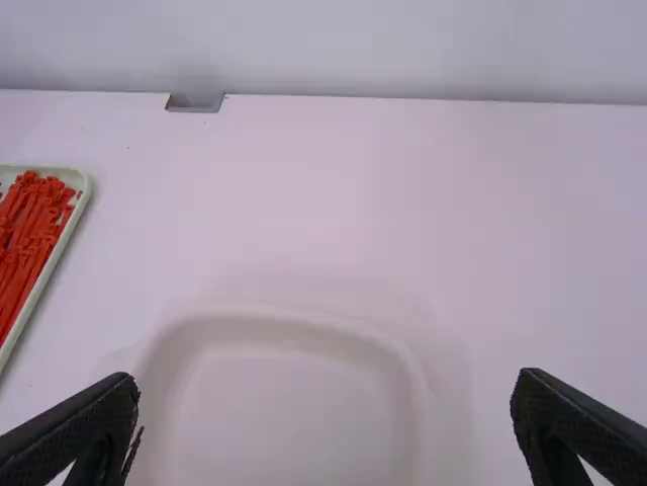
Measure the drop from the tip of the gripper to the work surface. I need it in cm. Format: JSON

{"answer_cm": 19.1}

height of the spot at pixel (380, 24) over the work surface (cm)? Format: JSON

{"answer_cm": 6.9}

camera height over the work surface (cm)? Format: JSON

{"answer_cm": 29.0}

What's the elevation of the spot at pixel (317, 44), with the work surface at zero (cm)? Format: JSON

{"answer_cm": 4.7}

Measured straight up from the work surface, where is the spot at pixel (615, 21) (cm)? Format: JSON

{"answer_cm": 7.3}

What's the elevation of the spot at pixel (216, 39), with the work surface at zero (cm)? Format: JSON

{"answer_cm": 5.2}

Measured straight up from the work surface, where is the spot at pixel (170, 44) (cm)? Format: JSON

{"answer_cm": 4.6}

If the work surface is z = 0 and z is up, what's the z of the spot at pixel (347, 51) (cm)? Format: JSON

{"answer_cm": 3.9}

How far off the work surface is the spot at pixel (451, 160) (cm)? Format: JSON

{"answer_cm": 0.0}

